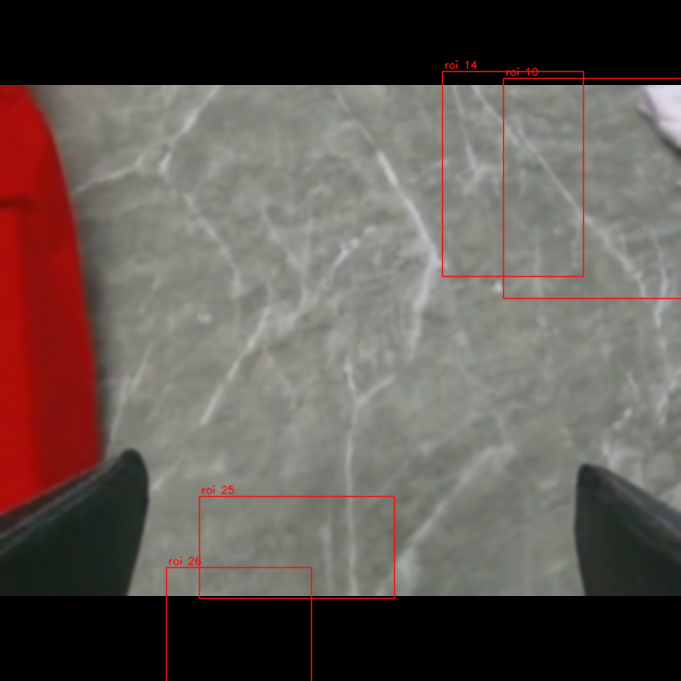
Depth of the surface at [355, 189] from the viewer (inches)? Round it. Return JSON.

{"estimate_in": 20}

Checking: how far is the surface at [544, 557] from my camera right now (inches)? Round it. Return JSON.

{"estimate_in": 15}

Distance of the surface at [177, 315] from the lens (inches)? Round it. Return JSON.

{"estimate_in": 17}

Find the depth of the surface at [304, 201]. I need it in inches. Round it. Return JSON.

{"estimate_in": 20}

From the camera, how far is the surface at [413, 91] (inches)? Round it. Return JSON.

{"estimate_in": 22}

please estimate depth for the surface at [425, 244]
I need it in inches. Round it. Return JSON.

{"estimate_in": 19}

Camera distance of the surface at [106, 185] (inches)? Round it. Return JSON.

{"estimate_in": 19}

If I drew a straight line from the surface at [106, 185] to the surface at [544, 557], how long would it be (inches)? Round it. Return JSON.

{"estimate_in": 13}

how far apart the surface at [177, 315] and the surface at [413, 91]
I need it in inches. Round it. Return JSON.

{"estimate_in": 10}

